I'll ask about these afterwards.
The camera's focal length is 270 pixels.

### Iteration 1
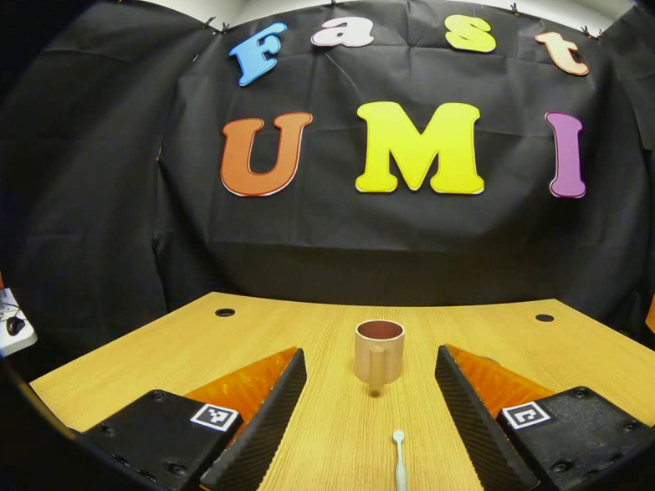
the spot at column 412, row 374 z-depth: 351 mm

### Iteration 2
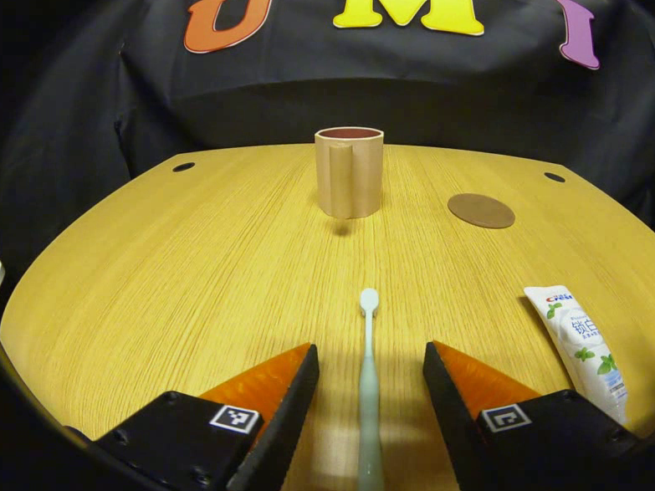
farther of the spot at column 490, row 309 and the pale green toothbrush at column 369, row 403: the spot at column 490, row 309
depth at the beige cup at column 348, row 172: 229 mm
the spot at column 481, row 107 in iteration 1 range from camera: 544 mm

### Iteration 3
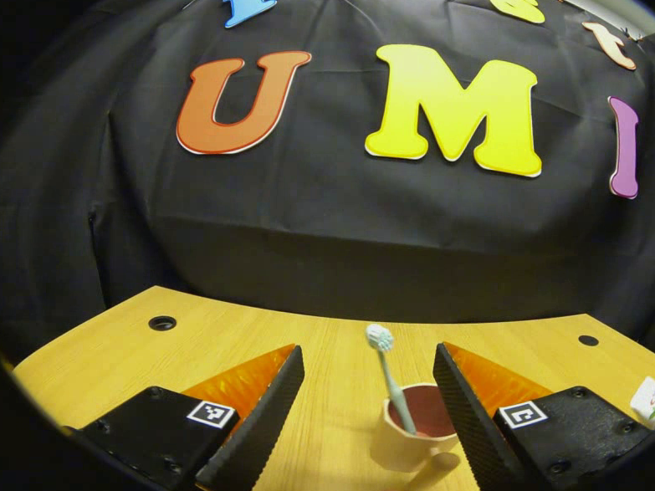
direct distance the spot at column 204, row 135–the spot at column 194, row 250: 250 mm

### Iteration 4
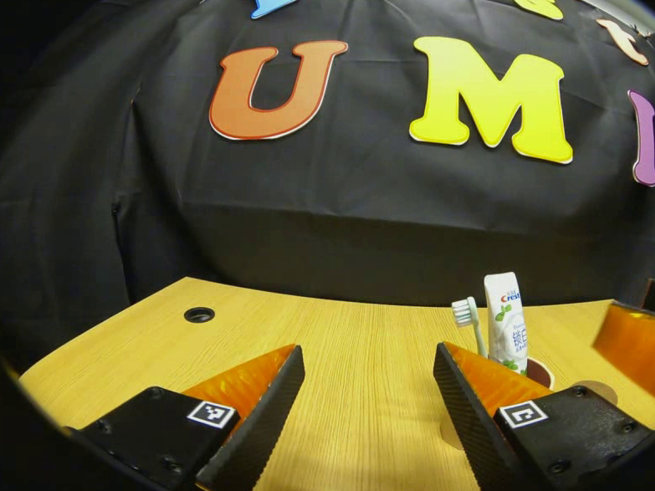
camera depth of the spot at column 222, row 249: 488 mm

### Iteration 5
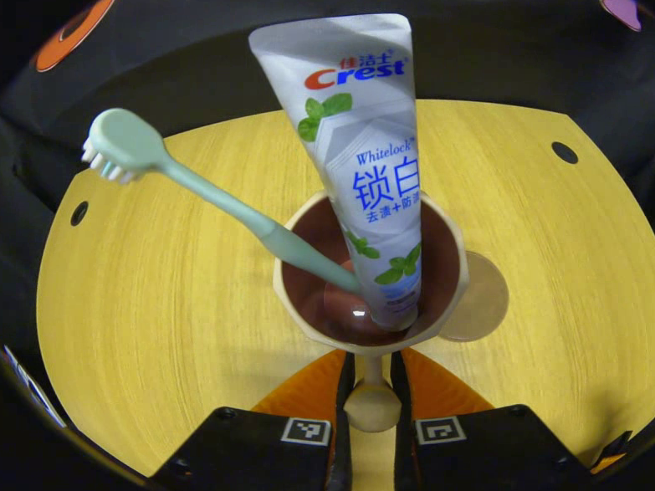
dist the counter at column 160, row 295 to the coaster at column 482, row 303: 322 mm
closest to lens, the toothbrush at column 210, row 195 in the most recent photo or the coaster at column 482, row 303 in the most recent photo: the toothbrush
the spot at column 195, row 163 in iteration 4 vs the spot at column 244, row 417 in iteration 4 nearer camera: the spot at column 244, row 417 in iteration 4

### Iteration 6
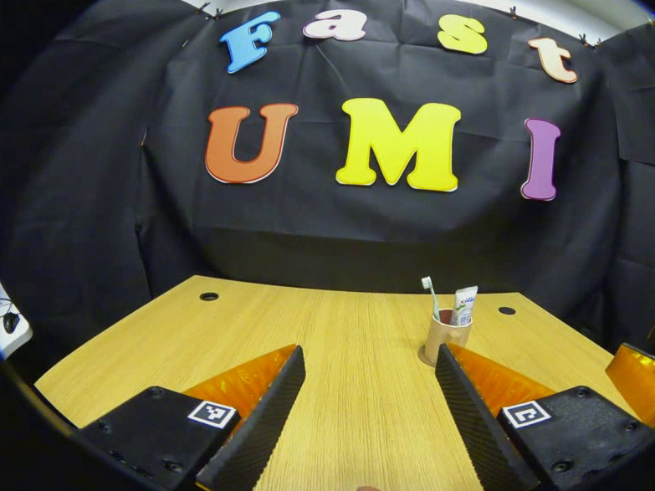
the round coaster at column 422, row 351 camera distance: 397 mm
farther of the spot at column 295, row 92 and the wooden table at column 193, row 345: the spot at column 295, row 92
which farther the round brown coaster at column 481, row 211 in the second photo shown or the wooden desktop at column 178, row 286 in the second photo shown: the round brown coaster
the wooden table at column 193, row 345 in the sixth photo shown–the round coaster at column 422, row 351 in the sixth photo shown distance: 383 mm
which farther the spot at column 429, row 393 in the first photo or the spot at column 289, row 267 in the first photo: the spot at column 289, row 267 in the first photo
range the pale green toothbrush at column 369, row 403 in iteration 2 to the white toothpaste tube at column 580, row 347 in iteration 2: 148 mm
